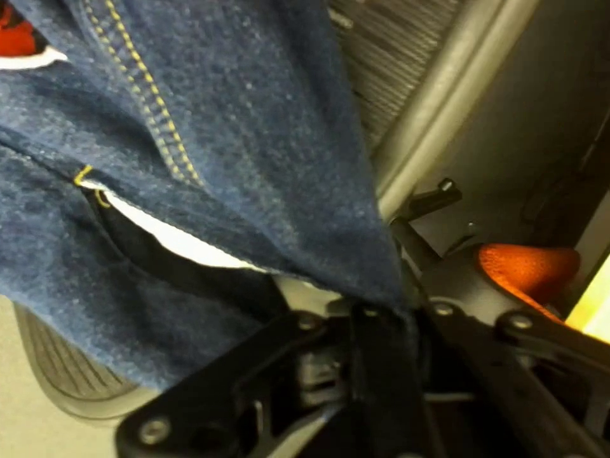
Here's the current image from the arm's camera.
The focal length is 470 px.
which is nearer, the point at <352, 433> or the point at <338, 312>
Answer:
The point at <352, 433>.
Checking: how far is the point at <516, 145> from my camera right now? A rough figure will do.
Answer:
67 inches.
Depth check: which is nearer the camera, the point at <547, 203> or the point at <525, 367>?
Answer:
The point at <525, 367>.
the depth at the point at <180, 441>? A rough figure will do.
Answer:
3 inches.
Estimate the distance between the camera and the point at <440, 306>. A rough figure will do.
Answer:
5 inches.
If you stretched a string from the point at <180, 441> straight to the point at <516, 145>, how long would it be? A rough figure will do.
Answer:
72 inches.
